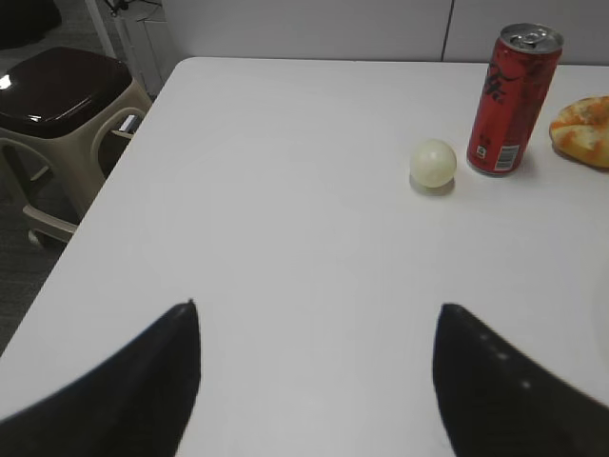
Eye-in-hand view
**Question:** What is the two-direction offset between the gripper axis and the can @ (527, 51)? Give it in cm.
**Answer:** right by 18.3; up by 5.7

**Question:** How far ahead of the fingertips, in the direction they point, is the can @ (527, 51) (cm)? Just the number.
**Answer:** 32.0

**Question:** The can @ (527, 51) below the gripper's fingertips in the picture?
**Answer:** no

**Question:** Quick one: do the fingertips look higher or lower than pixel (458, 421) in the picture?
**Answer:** higher

